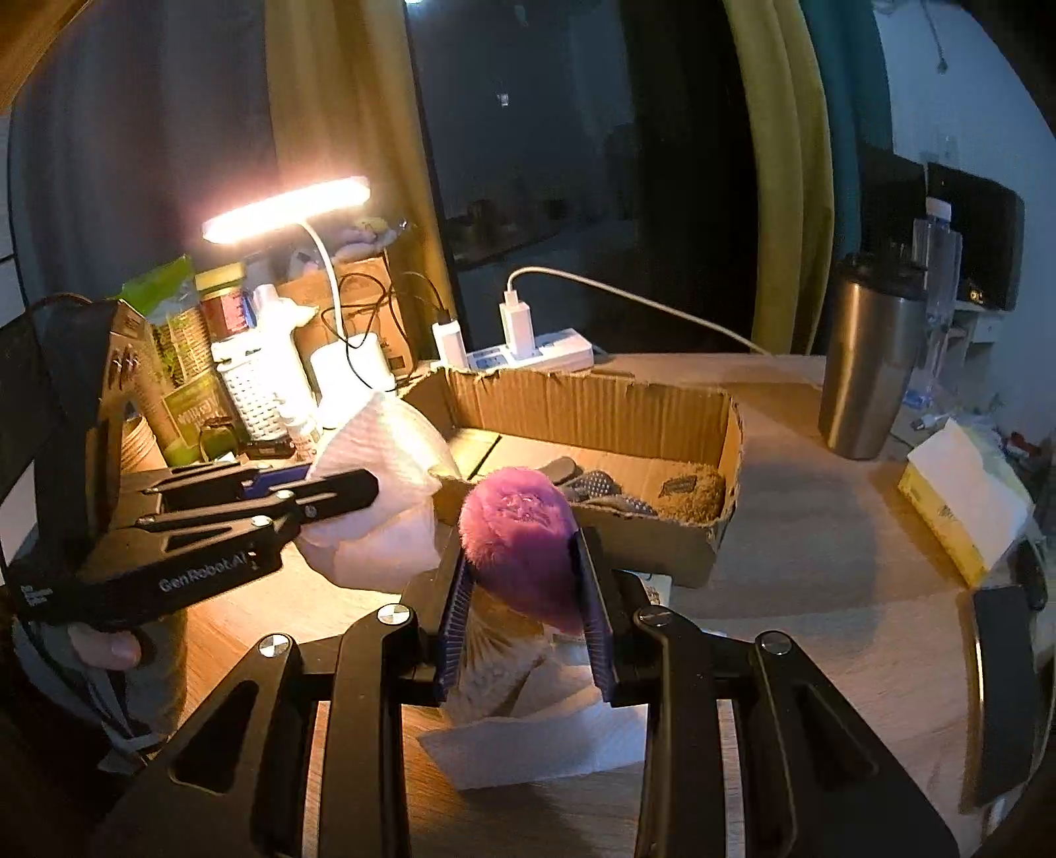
Could you tell me the width of the pink fluffy pom-pom at [519, 525]? Reply in plain English.
Answer: Width-wise, the pink fluffy pom-pom at [519, 525] comes in at 0.029 m.
what is distance of the pink fluffy pom-pom at [519, 525] to the camera
Reply in plain English.
Answer: The range from the camera to the pink fluffy pom-pom at [519, 525] is 0.109 m.
How long is the pink fluffy pom-pom at [519, 525] in reality? Reply in plain English.
Answer: Judging from the image, the pink fluffy pom-pom at [519, 525] is about 0.044 m long.
I'd like the distance from the camera to the box at [625, 427]. Reply in plain English.
Answer: The distance from the camera to the box at [625, 427] is 0.317 m.
